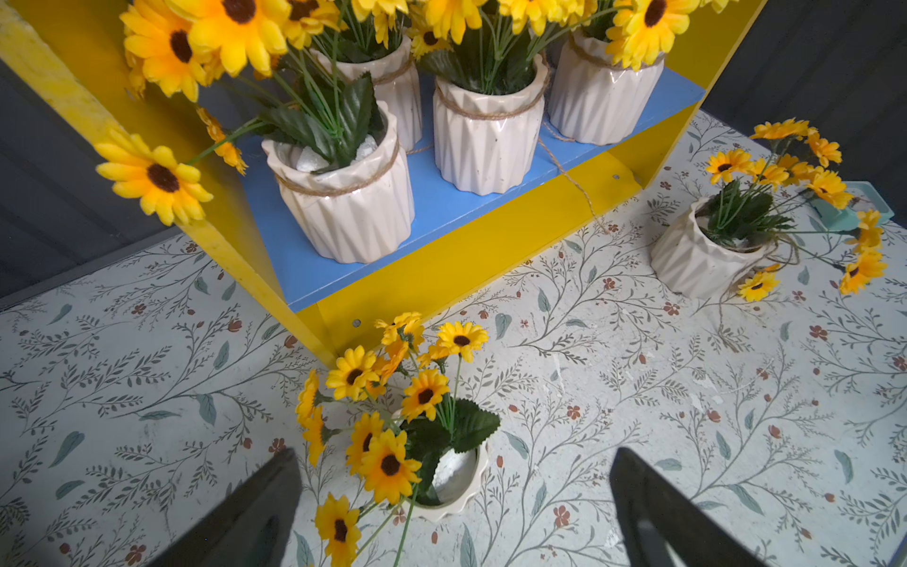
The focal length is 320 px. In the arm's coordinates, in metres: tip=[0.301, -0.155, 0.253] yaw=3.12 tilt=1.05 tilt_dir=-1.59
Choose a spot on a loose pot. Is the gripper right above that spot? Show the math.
Loose pot: at (444, 508)
Spot straight below the gripper: (456, 490)
Gap right in the picture ≈ -0.008 m
Gap up in the picture ≈ -0.011 m
Picture right, in the arm's axes = (cos(yaw), sin(yaw)) = (cos(3.12), sin(3.12)) = (-1.000, 0.022)
Picture up, in the arm's axes = (-sin(yaw), cos(yaw)) = (-0.022, -1.000)
Move = gap right · picture right + gap up · picture up = -0.008 · (-1.000, 0.022) + (-0.011) · (-0.022, -1.000) = (0.008, 0.011) m
Target = tip + move = (0.301, -0.155) + (0.008, 0.011) = (0.309, -0.144) m
Distance to move = √(0.008² + 0.011²) = 0.014 m
Lined up (within 0.02 m)? 0.014 < 0.02, so yes
